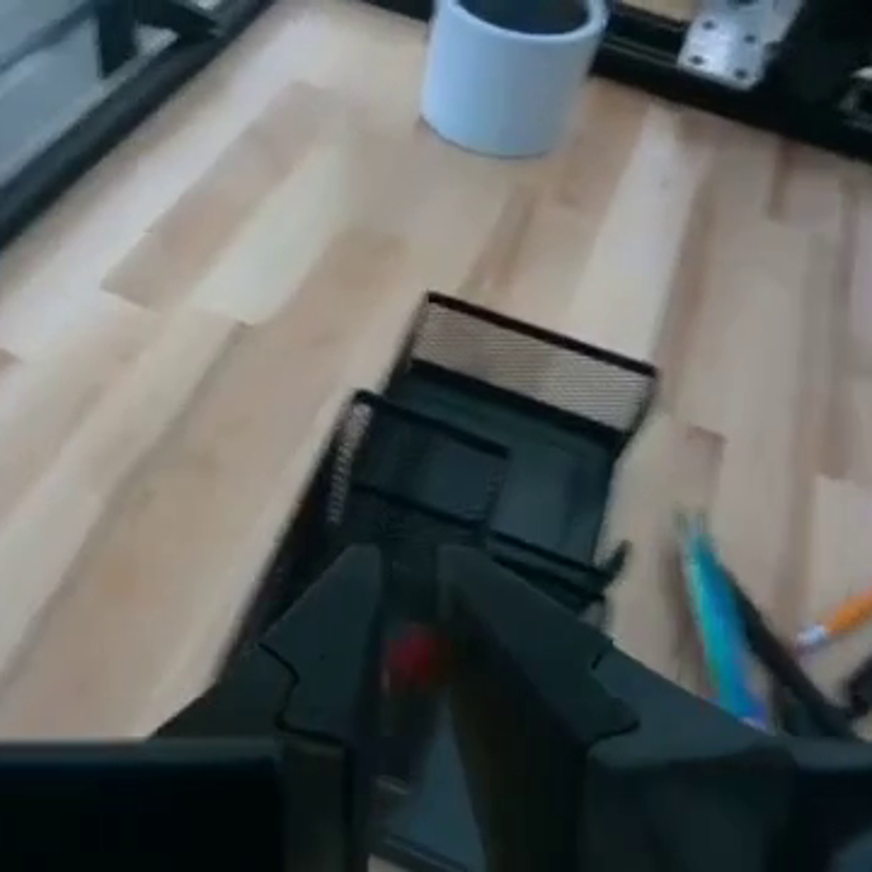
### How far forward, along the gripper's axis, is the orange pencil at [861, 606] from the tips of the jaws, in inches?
7.1 inches

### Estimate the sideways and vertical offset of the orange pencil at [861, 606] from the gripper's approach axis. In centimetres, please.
Right by 20.2 centimetres; down by 11.4 centimetres

